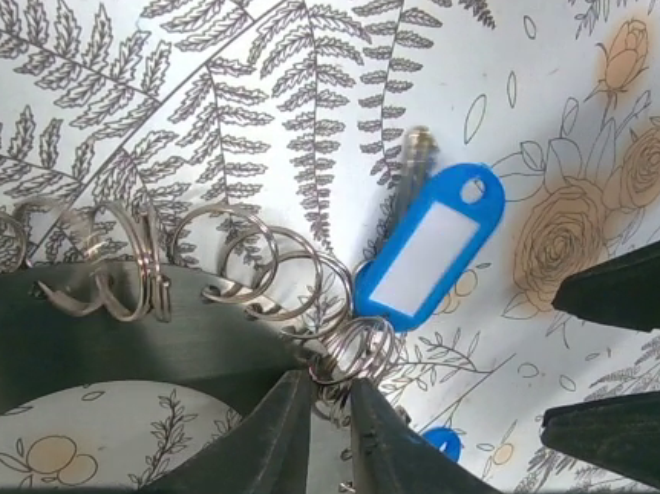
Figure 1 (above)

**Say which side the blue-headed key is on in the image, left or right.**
right

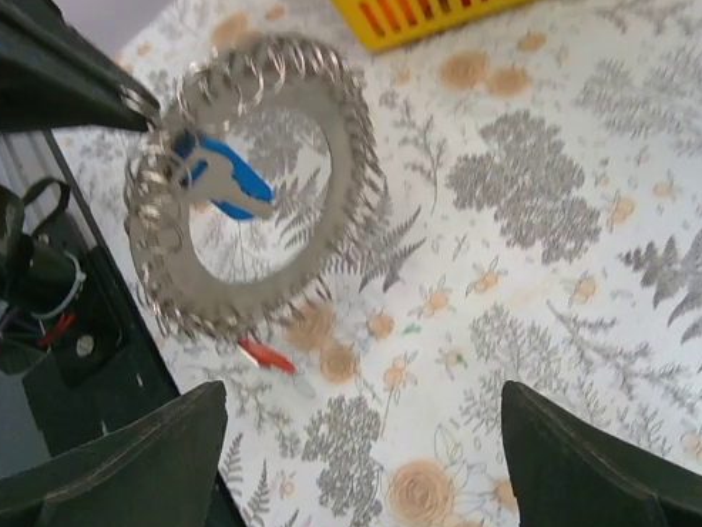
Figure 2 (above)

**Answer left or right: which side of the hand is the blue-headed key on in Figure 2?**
left

